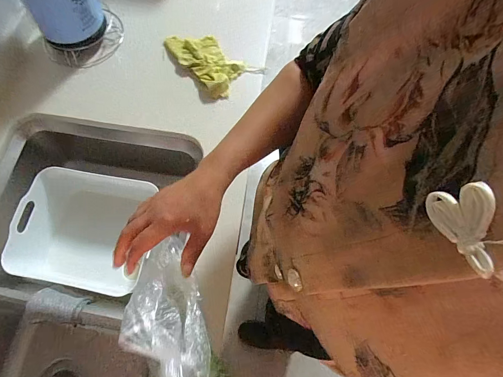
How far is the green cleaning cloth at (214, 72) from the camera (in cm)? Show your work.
Opposite edges: (164, 41), (265, 70)
Actual size ≈ 25.2 cm
Size in the image = sqrt((265 - 164)^2 + (70 - 41)^2) = 105 px
Focal length ≈ 290 px
Depth = focal length * actual size / size in the image = 290 * 25.2 / 105 = 69.6 cm
